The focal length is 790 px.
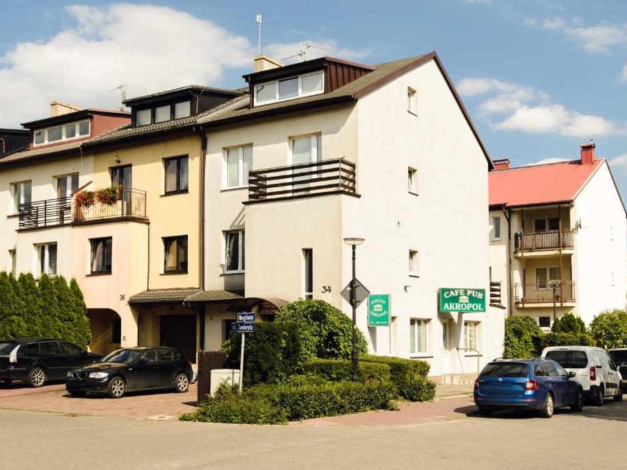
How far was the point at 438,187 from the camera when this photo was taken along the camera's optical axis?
1194 inches

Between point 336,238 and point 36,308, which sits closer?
point 336,238

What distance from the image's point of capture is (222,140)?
93.1ft

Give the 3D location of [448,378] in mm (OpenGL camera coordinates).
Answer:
(4788, -5080, -27946)

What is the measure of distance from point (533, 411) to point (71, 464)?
12.1 meters

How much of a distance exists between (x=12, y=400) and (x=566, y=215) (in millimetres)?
33610

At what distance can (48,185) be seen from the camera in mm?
33685

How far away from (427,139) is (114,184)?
12.4 meters

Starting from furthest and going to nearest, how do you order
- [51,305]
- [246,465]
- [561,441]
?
1. [51,305]
2. [561,441]
3. [246,465]

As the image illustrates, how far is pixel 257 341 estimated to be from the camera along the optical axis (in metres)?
19.2

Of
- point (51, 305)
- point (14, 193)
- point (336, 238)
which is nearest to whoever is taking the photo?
point (336, 238)

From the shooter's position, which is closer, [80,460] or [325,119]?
[80,460]

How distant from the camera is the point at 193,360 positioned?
29151mm

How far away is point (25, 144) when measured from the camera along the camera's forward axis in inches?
1507

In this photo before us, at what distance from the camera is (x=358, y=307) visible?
24.3m

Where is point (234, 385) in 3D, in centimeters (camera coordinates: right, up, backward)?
(-185, -350, -1848)

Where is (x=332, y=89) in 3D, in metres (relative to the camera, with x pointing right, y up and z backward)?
(0.65, 5.03, -27.37)

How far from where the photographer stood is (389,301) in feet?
79.3

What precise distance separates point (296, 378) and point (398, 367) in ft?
10.8

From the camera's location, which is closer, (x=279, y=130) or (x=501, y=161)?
(x=279, y=130)

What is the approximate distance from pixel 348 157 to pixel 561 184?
26.1 m

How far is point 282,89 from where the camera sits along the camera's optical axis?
28.3 metres

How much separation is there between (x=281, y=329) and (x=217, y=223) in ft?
30.2
